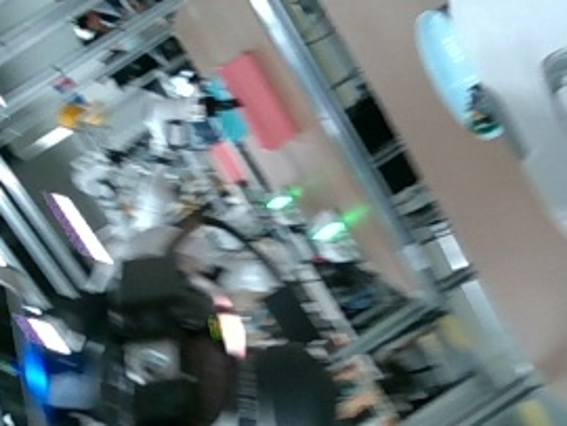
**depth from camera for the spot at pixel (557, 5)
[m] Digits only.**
0.471

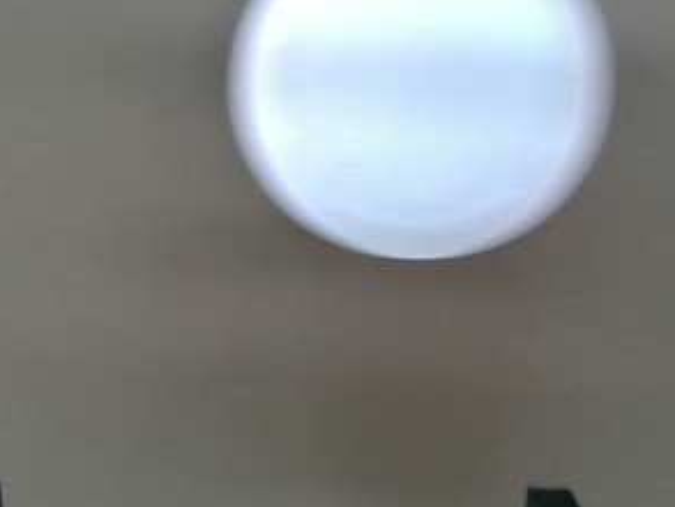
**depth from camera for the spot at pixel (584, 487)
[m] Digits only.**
0.543

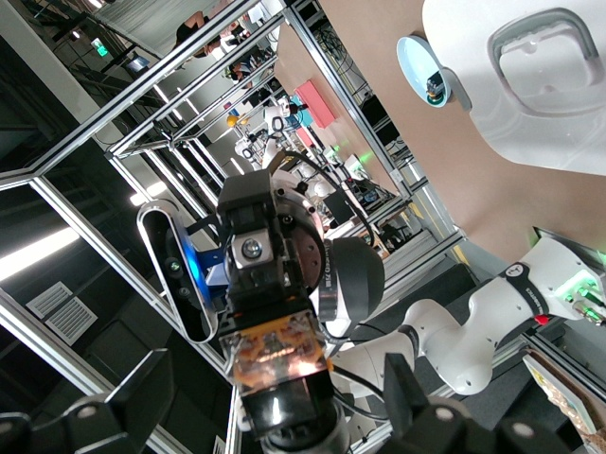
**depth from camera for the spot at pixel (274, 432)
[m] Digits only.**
0.205

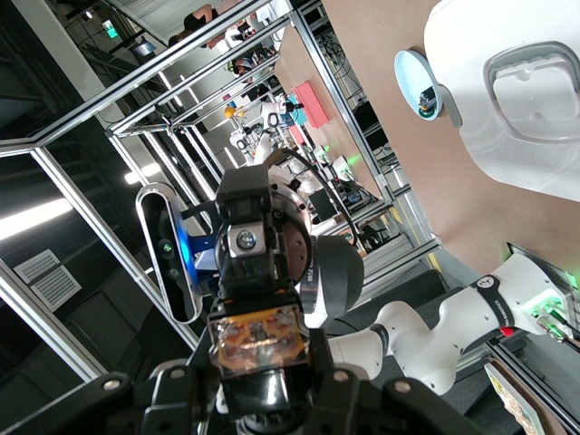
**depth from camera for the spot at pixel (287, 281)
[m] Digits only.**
0.153

